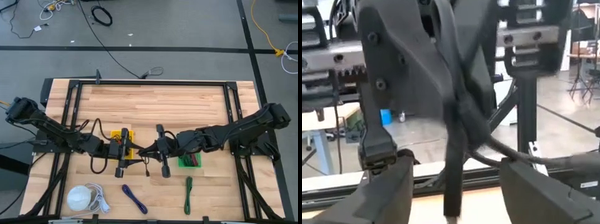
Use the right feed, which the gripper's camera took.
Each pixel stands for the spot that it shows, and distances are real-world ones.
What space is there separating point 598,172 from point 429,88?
689 mm

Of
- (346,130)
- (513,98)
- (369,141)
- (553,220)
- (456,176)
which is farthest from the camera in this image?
(346,130)

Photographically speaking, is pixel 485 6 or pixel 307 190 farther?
pixel 307 190

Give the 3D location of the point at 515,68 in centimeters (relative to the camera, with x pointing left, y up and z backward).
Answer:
(-4.5, 3.0, -18.6)

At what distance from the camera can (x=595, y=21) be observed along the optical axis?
4.56m

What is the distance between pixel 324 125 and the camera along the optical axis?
65.06 inches

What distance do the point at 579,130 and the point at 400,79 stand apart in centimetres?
369.4

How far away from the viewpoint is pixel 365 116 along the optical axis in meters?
0.54

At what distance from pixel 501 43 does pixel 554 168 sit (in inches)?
22.15

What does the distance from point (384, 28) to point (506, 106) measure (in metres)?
0.50

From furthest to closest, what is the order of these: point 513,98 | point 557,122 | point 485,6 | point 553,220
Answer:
point 557,122, point 513,98, point 485,6, point 553,220

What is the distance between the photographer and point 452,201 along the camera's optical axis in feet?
0.33

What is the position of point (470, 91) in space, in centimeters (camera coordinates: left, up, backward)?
(-0.7, 0.7, -9.0)

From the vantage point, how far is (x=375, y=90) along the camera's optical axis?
0.456ft

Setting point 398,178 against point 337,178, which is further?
point 337,178

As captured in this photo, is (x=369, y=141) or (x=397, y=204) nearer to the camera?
(x=397, y=204)

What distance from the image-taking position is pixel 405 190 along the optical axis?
0.09 metres

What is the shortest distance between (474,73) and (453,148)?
0.03 meters

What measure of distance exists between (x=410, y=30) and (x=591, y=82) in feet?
16.99

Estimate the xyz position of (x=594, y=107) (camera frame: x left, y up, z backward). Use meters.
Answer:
(-2.259, 0.076, -4.195)

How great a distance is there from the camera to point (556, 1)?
170mm

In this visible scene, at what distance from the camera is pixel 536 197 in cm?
7.6

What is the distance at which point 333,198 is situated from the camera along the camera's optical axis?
0.60 metres
